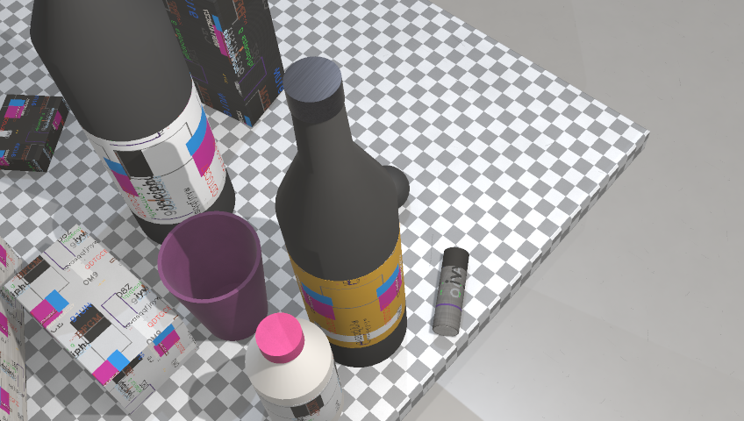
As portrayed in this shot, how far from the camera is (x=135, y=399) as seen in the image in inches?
25.59

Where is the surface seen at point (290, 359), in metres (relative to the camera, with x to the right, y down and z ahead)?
(-0.052, 0.095, 0.547)

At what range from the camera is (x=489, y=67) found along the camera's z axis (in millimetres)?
816

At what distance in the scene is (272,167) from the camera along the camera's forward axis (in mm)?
772

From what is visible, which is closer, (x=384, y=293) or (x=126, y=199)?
(x=384, y=293)

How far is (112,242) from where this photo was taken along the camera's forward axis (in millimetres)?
742

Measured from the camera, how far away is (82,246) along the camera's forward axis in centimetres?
66.6

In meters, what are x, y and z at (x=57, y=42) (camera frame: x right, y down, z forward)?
(-0.196, -0.105, 0.531)

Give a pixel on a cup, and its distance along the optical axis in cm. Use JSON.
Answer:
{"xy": [216, 270], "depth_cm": 68.9}

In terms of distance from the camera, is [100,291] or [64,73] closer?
[64,73]

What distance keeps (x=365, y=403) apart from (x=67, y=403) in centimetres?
23.4

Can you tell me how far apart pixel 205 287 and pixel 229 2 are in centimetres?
22.9

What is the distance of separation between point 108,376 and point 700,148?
1476 millimetres

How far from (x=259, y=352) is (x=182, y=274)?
12.6 cm

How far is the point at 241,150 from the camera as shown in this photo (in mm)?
785

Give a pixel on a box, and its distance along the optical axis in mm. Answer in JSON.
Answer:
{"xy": [103, 317], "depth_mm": 633}

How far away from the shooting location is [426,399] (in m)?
1.534

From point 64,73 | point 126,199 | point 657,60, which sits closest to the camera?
point 64,73

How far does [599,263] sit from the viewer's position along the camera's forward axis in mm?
1652
